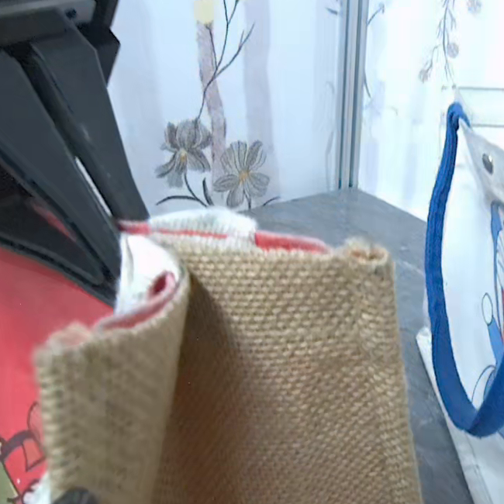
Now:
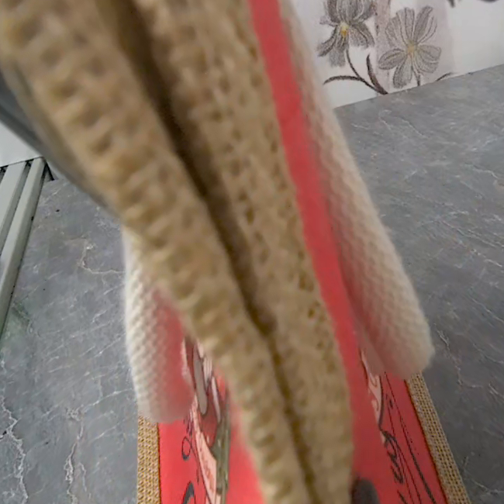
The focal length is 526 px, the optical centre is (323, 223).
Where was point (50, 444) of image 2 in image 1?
out of view
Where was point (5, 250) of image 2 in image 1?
out of view
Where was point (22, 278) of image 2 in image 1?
out of view
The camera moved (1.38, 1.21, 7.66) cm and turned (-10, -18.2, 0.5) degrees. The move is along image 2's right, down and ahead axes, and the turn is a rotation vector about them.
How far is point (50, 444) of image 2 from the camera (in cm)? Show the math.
Match in image 1: out of view, so can't triangulate
Depth ≈ 31.9 cm
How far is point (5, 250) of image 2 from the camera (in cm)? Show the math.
Match in image 1: out of view, so can't triangulate
Depth ≈ 51.0 cm
